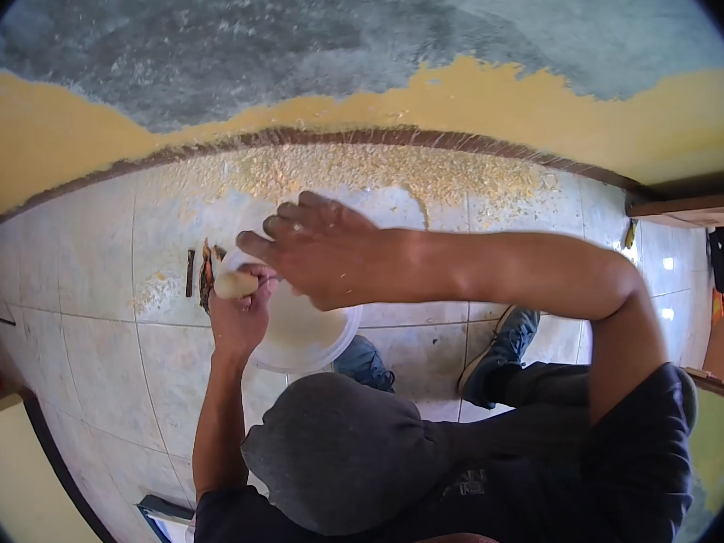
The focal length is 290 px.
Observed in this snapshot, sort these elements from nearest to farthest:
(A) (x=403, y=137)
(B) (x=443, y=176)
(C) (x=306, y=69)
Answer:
(C) (x=306, y=69)
(A) (x=403, y=137)
(B) (x=443, y=176)

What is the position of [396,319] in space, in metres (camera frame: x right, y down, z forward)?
(0.070, 0.098, 0.573)

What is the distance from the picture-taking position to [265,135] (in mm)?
479

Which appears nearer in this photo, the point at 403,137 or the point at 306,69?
the point at 306,69

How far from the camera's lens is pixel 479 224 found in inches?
22.91

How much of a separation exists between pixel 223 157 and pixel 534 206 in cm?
73.1

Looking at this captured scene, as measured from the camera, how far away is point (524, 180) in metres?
0.585

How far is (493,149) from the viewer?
0.536m

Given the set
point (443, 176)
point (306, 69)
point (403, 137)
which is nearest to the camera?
point (306, 69)

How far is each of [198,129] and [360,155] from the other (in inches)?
12.97

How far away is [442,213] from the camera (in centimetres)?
57.4

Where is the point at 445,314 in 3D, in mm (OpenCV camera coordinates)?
(178, 91, 584)

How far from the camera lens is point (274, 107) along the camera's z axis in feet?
1.245

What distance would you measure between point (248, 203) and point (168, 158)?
0.754 ft

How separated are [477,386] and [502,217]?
0.377 m

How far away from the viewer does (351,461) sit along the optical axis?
0.443 feet

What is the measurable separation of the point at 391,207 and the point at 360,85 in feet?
0.891

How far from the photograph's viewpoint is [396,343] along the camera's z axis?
57.7 centimetres

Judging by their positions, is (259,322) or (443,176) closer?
(259,322)

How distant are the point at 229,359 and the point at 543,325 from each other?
697 mm

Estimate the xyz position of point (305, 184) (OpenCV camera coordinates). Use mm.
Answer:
(-114, -177, 551)

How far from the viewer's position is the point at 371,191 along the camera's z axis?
22.08 inches
